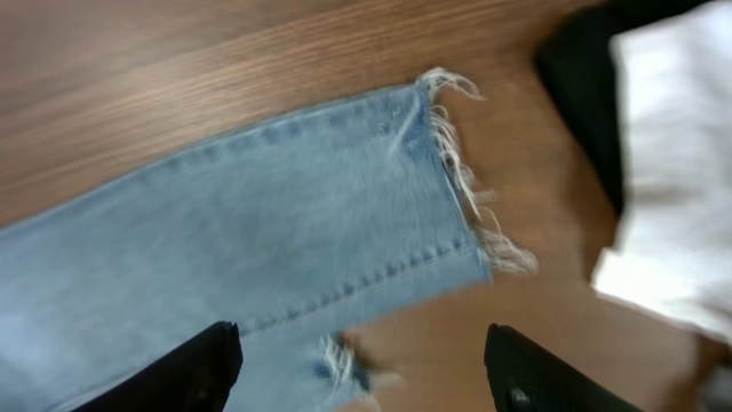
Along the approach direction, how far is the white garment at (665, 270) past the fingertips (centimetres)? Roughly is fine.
9 centimetres
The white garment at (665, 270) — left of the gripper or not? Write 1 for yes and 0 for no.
0
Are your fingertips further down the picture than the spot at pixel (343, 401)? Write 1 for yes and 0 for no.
0
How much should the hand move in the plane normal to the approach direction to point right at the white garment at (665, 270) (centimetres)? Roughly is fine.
16 centimetres to the right, then 4 centimetres down
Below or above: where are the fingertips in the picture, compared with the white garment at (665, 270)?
below
